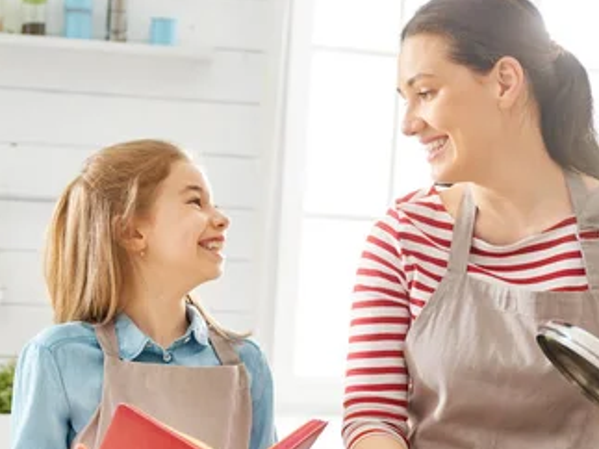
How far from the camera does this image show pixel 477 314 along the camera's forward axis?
5.61 feet

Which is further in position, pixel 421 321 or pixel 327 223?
pixel 327 223

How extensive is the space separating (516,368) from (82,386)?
650 mm

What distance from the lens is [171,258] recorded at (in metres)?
1.85

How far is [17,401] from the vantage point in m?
1.75

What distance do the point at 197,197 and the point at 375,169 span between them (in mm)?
1606

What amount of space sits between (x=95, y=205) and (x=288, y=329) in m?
1.55

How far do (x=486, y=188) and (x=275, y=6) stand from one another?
156cm

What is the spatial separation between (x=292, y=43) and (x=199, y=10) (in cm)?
32

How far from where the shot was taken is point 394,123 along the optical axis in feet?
11.4

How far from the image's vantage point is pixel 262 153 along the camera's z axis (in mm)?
3207

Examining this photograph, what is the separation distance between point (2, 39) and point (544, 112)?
5.35ft

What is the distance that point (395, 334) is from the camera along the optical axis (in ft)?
5.71

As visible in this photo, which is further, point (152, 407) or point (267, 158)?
point (267, 158)

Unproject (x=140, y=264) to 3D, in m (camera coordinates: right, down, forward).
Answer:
(-0.26, 0.07, 1.90)

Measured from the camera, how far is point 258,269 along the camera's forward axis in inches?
126

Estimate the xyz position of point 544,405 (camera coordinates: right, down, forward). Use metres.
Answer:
(0.36, 0.26, 1.68)

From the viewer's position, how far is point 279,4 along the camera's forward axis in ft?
10.5

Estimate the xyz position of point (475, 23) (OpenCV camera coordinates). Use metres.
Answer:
(0.26, -0.29, 1.71)

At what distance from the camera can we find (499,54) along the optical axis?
172 cm

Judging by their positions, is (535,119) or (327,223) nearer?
(535,119)
